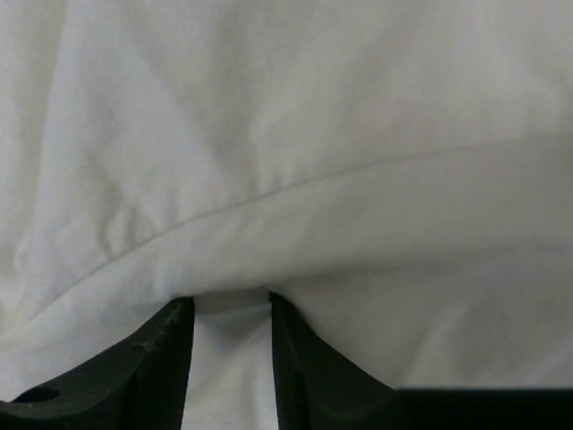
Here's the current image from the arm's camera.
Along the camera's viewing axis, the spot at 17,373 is 17.5 cm out.
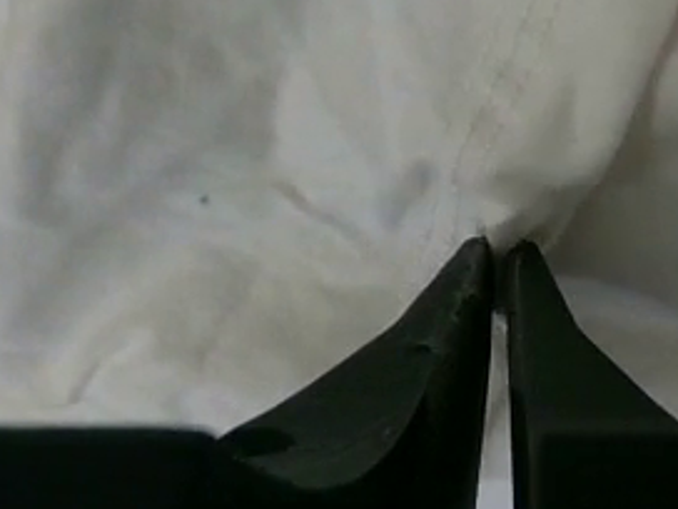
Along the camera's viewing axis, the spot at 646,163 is 12.8 cm out.
